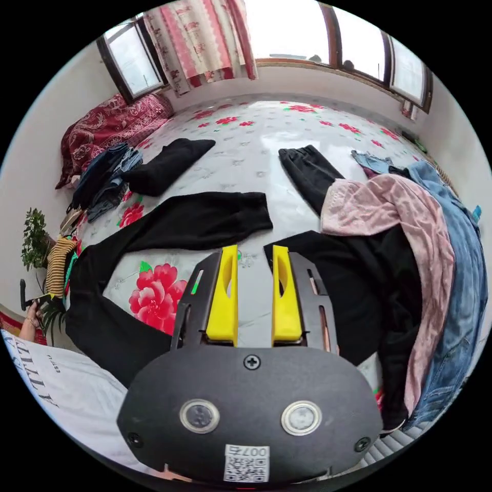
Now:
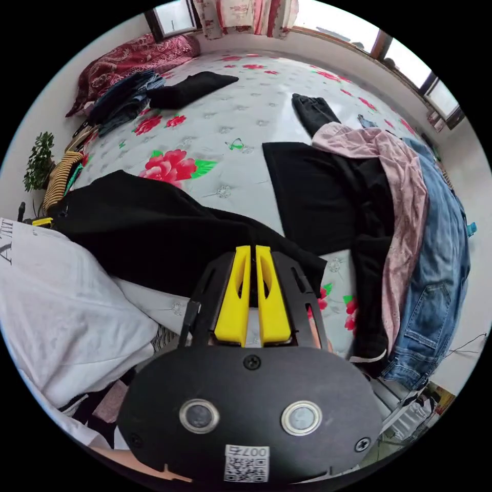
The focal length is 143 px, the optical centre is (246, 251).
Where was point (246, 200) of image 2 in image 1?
[258, 337]
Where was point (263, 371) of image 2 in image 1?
on the gripper
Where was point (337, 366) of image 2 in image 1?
on the gripper
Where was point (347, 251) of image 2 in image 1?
[374, 355]
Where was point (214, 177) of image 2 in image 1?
hidden
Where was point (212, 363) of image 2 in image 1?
on the gripper
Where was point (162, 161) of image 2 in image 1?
[152, 280]
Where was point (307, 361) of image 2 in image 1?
on the gripper
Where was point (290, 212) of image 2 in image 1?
hidden
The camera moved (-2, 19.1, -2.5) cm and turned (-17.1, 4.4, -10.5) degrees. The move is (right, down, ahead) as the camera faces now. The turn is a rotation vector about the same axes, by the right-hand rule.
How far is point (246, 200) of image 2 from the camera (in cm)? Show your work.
Match in image 1: (258, 337)
Lens distortion: too large to triangulate
Depth by eye: about 29.7 cm
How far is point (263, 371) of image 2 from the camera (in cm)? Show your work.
Match in image 1: it moves with the camera, so can't triangulate
Depth by eye: about 4.1 cm
